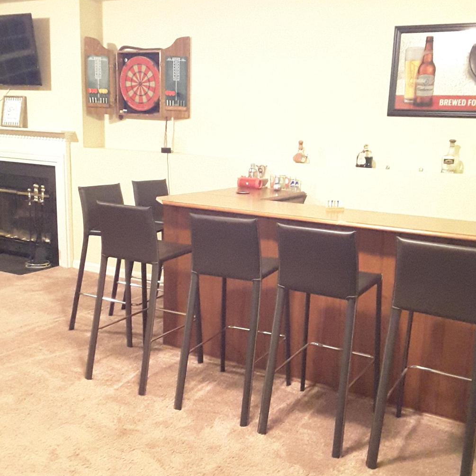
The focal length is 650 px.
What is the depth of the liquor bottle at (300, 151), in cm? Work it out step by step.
Edge pixels: (299, 140), (305, 163)
Physical size ≈ 17.9 cm
Size in the image = √((305 − 299)² + (163 − 140)²) = 24 px
Depth = focal length × physical size ÷ size in the image = 650 × 17.9 ÷ 24 = 484.8 cm
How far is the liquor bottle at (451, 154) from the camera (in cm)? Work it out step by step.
Edge pixels: (453, 139), (449, 173)
Physical size ≈ 22.9 cm
Size in the image = √((453 − 449)² + (173 − 139)²) = 34 px
Depth = focal length × physical size ÷ size in the image = 650 × 22.9 ÷ 34 = 437.8 cm
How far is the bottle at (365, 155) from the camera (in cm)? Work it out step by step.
Edge pixels: (365, 144), (365, 168)
Physical size ≈ 17.0 cm
Size in the image = 168 − 144 = 24 px
Depth = focal length × physical size ÷ size in the image = 650 × 17.0 ÷ 24 = 460.4 cm
